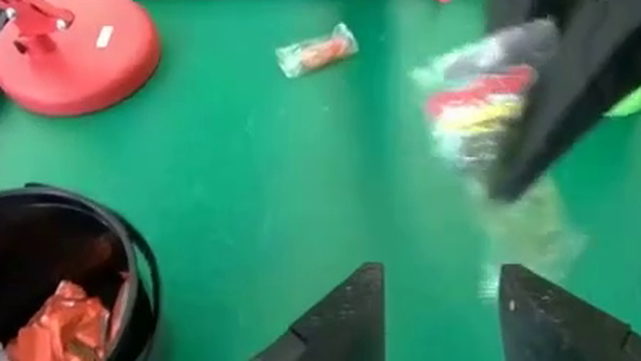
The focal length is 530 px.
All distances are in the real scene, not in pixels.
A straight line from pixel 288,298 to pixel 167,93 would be 0.244 m long.
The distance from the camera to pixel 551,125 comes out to 0.115 m.
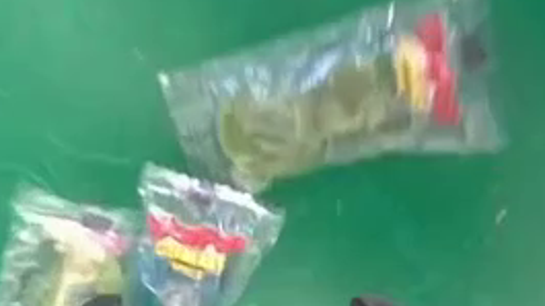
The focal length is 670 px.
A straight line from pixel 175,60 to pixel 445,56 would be 0.069 m long.
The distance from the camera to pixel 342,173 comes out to 0.181 m.
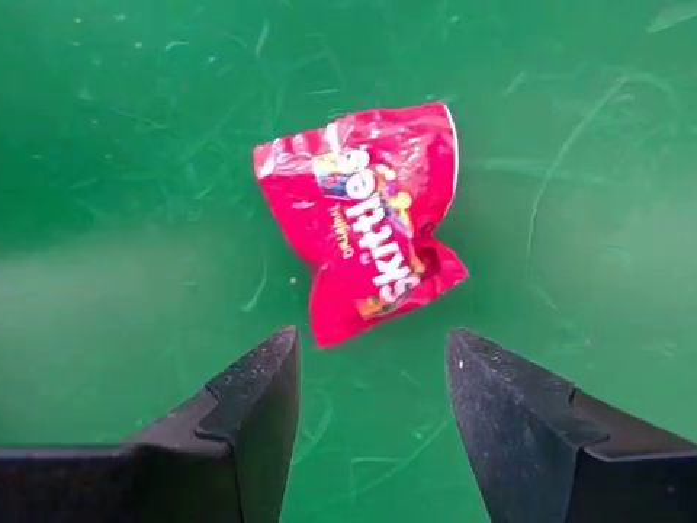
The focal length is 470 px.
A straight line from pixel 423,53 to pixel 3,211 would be 0.174 m long.
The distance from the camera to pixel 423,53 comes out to 0.173 m.
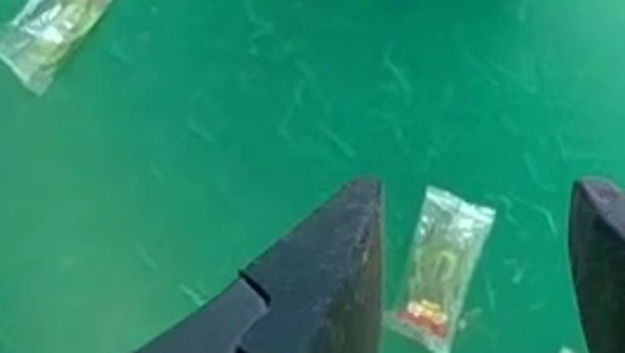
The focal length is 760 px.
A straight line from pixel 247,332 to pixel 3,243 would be 0.338 m long.
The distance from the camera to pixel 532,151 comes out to 0.401 m.
